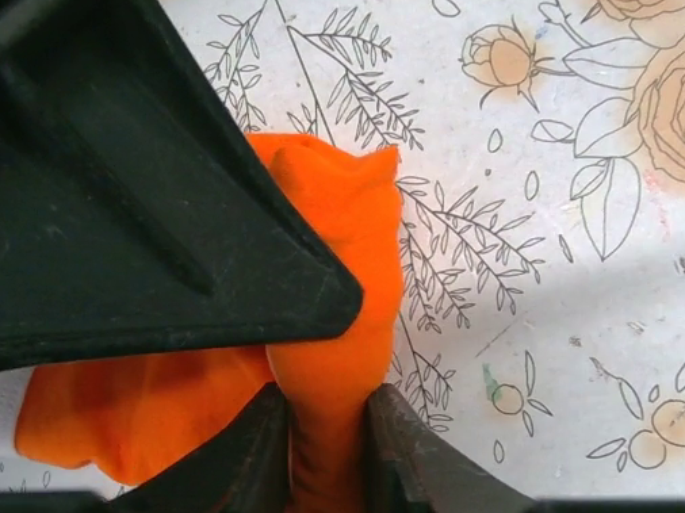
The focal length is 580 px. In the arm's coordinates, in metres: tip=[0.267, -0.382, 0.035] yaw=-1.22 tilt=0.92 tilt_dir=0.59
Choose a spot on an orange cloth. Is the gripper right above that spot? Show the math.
Orange cloth: at (119, 413)
Spot straight below the gripper: (335, 397)
Error right in the picture ~ -0.063 m
Error up in the picture ~ -0.006 m
Picture right, in the arm's axes = (cos(yaw), sin(yaw)) = (cos(-1.22), sin(-1.22)) = (0.344, -0.939)
Picture up, in the arm's axes = (-sin(yaw), cos(yaw)) = (0.939, 0.344)
Move = error right * picture right + error up * picture up = -0.063 * (0.344, -0.939) + (-0.006) * (0.939, 0.344) = (-0.027, 0.057) m
New position = tip + move = (0.267, -0.382) + (-0.027, 0.057) = (0.240, -0.325) m
Length of the move = sqrt((-0.027)**2 + 0.057**2) = 0.063 m
Lined up (within 0.02 m)? 0.063 >= 0.02, so no
